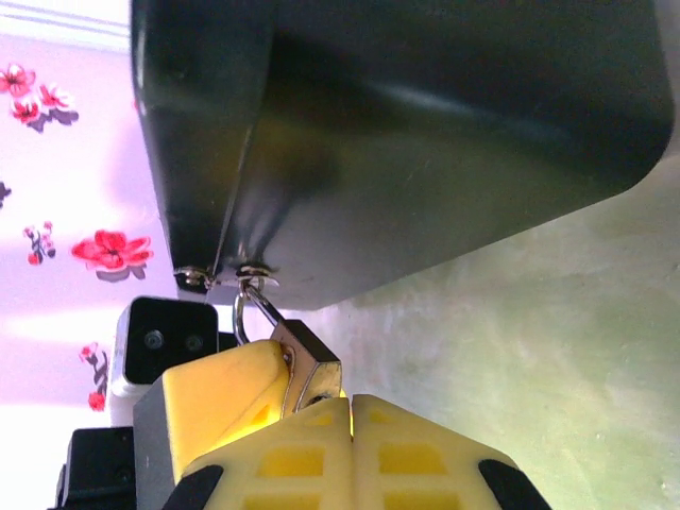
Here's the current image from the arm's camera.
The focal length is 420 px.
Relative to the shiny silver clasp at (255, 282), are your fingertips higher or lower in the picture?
lower
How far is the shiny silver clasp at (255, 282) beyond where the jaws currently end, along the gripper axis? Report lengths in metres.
0.072
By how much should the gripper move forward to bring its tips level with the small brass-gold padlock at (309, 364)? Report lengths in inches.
0.6
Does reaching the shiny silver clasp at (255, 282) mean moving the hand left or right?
left
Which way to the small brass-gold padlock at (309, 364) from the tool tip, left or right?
left
